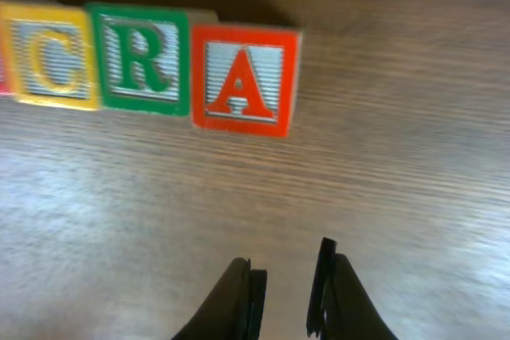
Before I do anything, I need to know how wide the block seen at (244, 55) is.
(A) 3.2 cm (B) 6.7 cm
A
